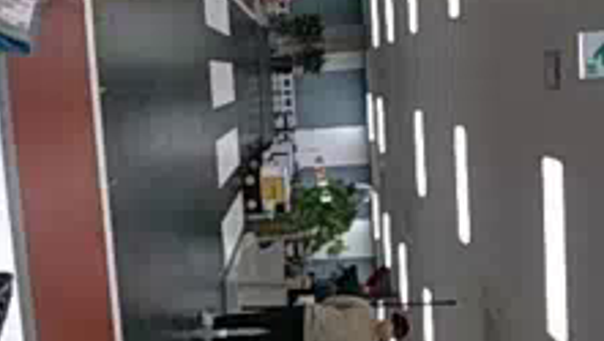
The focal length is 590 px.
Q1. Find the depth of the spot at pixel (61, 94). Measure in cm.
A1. Roughly 255.7 centimetres

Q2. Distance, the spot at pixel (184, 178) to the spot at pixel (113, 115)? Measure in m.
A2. Roughly 1.904 metres

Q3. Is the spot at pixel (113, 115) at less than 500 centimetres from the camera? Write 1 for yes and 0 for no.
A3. 1

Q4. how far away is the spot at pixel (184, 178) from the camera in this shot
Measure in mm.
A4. Roughly 5130 millimetres

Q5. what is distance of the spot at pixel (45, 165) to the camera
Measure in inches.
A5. Roughly 94.1 inches

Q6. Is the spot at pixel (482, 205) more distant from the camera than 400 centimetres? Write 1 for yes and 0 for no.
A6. 1

